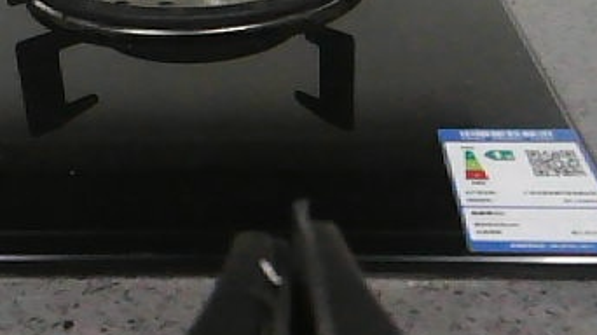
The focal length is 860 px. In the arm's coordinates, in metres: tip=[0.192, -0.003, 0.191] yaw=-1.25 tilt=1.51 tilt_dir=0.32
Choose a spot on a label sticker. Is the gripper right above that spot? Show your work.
Label sticker: at (536, 189)
Going straight down, the gripper lands: below the picture
Gap right in the picture ≈ 0.073 m
Gap up in the picture ≈ 0.133 m
Picture right, in the arm's axes = (cos(yaw), sin(yaw)) = (cos(-1.25), sin(-1.25)) = (0.315, -0.949)
Picture up, in the arm's axes = (-sin(yaw), cos(yaw)) = (0.949, 0.315)
Move = gap right · picture right + gap up · picture up = 0.073 · (0.315, -0.949) + 0.133 · (0.949, 0.315) = (0.149, -0.027) m
Target = tip + move = (0.192, -0.003) + (0.149, -0.027) = (0.341, -0.030) m
Length of the move = √(0.149² + (-0.027)²) = 0.151 m
Lined up (within 0.02 m)? 0.151 ≥ 0.02, so no
